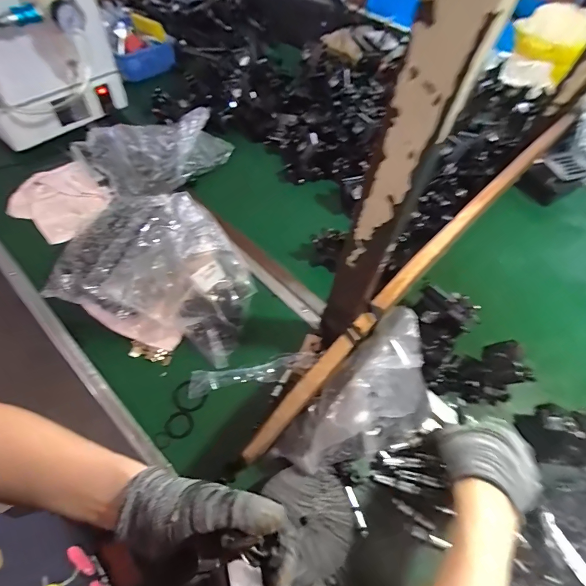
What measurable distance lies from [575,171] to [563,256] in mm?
167

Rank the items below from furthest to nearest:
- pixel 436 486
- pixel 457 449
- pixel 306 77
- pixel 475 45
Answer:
pixel 306 77, pixel 436 486, pixel 457 449, pixel 475 45

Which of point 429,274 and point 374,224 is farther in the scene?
point 429,274

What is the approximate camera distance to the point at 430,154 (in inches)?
8.95

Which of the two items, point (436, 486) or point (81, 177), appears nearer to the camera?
point (436, 486)

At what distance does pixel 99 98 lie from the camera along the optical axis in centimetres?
52.6

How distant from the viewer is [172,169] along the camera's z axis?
0.57 m

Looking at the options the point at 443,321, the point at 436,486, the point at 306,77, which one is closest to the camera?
the point at 436,486

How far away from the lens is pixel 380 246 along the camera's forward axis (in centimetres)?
31.1

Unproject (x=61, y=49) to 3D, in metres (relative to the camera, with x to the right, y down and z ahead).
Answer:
(-0.252, -0.265, 0.391)

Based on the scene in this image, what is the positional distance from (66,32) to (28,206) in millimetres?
237

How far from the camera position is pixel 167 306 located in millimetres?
484

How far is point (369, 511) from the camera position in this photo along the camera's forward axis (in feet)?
1.29

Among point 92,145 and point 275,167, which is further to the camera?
point 275,167

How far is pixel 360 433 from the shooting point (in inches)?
15.65

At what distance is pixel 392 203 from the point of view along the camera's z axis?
0.873 ft

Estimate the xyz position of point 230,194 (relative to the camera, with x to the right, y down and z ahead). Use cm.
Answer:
(-11.2, -17.6, 64.5)

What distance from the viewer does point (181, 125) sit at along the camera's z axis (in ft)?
1.94

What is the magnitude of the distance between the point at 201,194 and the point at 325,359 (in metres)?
0.39

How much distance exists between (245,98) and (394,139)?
0.54 m

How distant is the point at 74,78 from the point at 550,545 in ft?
2.51

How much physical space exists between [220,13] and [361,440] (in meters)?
0.86

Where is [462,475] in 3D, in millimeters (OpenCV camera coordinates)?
(151, 163, 321)
